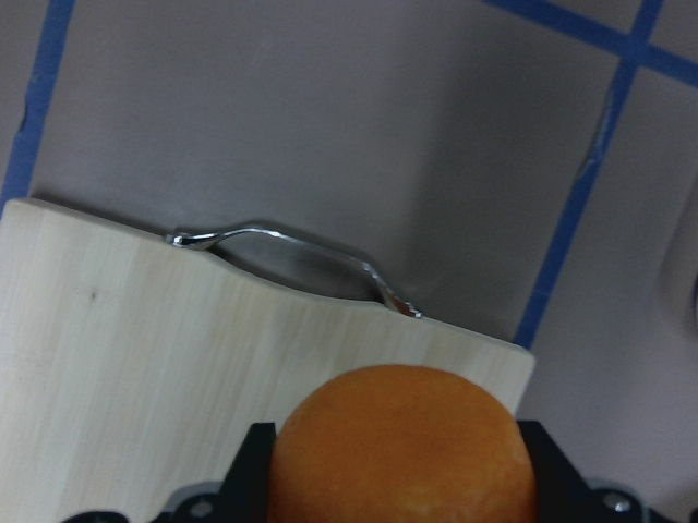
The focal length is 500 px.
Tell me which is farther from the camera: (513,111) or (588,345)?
(588,345)

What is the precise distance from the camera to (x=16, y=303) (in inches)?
8.90

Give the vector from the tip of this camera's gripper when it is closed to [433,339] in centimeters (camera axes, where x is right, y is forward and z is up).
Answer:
(2.8, 9.2, 1.9)

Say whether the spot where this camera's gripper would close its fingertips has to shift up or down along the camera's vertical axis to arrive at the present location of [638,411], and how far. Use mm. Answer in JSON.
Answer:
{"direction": "down", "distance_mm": 26}

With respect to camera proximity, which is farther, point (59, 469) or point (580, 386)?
point (580, 386)

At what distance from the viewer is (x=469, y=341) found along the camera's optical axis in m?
0.254

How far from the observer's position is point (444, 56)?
239 millimetres

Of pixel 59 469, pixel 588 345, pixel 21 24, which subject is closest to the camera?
pixel 21 24

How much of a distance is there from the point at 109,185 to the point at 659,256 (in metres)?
0.278

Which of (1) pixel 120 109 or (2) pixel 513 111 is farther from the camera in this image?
(2) pixel 513 111

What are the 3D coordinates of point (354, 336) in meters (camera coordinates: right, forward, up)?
(0.001, 0.249, -0.037)

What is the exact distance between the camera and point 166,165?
9.10 inches

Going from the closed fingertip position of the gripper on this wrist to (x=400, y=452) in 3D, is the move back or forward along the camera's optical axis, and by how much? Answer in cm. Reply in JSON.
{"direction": "back", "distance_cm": 3.7}

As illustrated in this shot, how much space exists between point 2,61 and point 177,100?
0.244ft

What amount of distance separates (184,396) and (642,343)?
24.2 centimetres

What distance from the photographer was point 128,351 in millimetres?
235

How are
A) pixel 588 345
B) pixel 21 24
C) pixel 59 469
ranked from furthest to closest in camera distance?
pixel 588 345, pixel 59 469, pixel 21 24

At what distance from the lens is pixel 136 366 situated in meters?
0.237

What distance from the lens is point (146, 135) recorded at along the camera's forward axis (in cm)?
22.8

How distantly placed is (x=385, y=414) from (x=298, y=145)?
14.4 centimetres

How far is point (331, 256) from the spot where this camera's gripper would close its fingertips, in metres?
0.108

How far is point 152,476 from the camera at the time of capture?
0.245 m

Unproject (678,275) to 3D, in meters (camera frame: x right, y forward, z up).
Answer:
(0.175, 0.271, -0.008)

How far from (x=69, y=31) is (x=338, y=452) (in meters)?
0.212

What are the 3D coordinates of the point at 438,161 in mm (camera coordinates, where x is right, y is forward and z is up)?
(42, 247, 48)

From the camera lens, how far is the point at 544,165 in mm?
253

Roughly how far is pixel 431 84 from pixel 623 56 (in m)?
0.098
